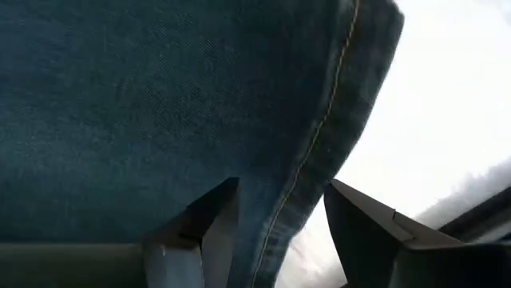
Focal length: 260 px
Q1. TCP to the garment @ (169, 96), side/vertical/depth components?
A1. Estimate: 2.0 inches left, 1.4 inches up and 0.9 inches forward.

